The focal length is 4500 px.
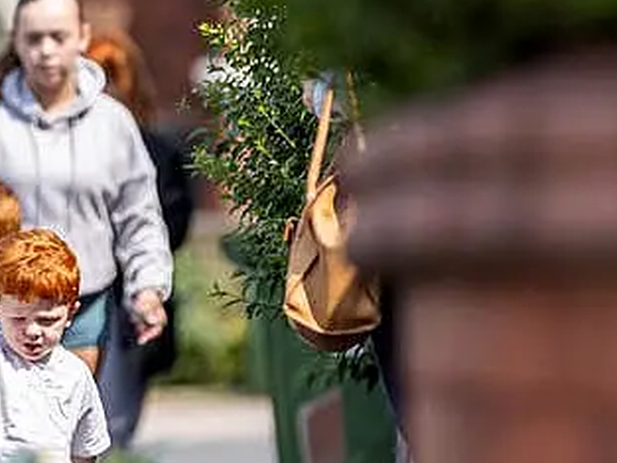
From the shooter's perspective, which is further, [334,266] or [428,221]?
[334,266]

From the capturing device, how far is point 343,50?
13.5ft

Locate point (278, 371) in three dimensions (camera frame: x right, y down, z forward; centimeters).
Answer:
(-9, 42, 1344)

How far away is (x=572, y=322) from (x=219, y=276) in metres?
27.4

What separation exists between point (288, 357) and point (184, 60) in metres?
32.0

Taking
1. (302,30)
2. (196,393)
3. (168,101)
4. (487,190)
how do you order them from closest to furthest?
(487,190), (302,30), (196,393), (168,101)

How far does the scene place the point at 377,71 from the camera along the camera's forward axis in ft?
13.7

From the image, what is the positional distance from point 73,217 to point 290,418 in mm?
1360

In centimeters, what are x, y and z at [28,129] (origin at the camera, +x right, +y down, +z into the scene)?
(-79, -29, 1267)

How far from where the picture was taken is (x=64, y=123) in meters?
12.6

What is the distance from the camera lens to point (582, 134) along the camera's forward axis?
11.3 feet

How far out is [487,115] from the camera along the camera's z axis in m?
3.56

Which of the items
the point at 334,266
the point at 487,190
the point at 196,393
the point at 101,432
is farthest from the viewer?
the point at 196,393

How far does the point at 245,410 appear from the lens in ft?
90.7

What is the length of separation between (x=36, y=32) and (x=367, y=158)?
8.91 metres

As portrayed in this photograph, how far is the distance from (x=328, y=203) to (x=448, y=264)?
433cm

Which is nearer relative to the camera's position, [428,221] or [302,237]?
[428,221]

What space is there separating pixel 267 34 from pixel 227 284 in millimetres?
19568

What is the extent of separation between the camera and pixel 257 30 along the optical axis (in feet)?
26.7

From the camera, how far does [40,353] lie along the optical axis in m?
10.3

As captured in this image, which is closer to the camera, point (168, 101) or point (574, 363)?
point (574, 363)

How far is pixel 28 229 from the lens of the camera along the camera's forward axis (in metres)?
11.3

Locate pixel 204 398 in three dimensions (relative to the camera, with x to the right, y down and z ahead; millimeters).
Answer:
(-675, 1083, 29079)
